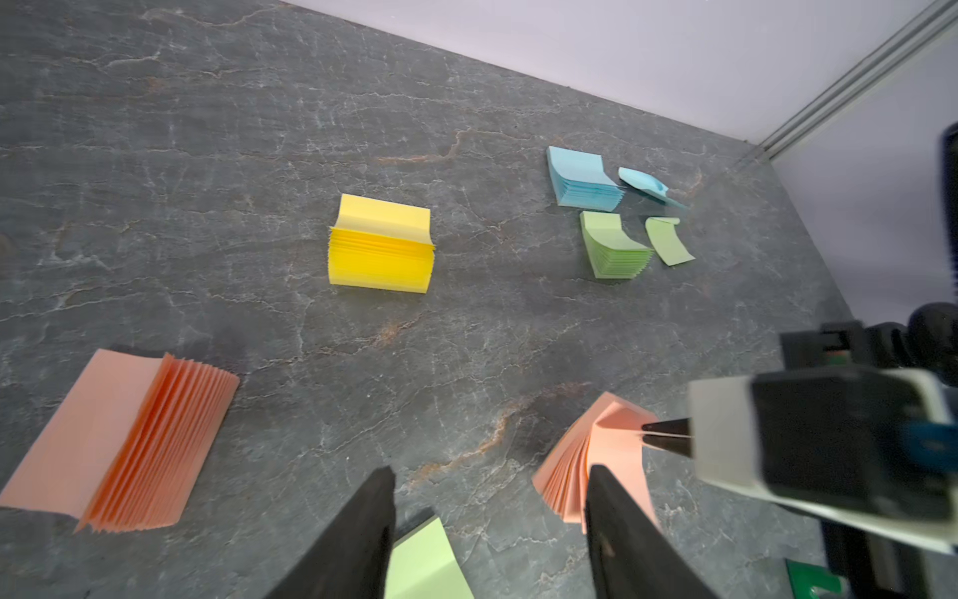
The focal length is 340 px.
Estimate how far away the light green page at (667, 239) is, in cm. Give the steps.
Physical span ~ 6.1 cm
Endpoints: (659, 217), (677, 263)
Span in the image = sqrt((677 - 659)**2 + (263 - 217)**2) = 49 px
Distance from the camera = focal length * physical span / span in the image = 340 * 6.1 / 49 = 42.3 cm
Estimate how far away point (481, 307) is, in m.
0.301
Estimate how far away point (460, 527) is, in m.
0.229
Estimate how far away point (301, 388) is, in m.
0.230
